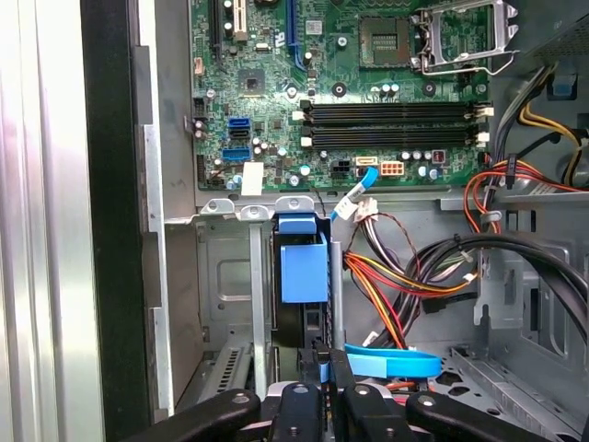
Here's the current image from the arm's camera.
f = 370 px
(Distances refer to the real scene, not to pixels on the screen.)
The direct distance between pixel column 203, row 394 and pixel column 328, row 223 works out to one hundred forty-three millimetres.
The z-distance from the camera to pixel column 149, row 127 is one hundred forty-nine millimetres.
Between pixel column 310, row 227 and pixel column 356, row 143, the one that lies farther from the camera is pixel column 356, row 143.
